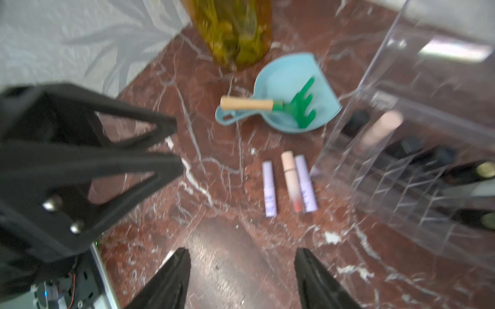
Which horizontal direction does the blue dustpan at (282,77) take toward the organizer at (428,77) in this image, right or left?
right
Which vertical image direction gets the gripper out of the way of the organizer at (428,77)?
down
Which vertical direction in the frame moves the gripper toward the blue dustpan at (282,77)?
up
